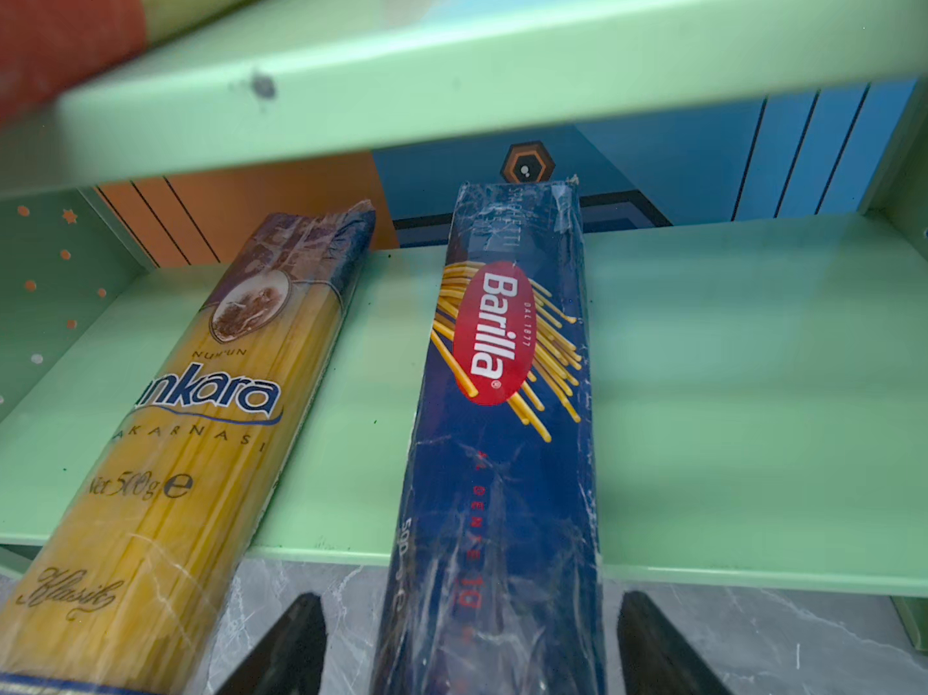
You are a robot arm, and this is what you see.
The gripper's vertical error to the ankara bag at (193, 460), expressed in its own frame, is 2.1 centimeters down.
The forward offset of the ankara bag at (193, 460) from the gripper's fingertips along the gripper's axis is 7.7 centimeters.
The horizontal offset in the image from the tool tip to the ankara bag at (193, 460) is 11.0 centimeters to the left.
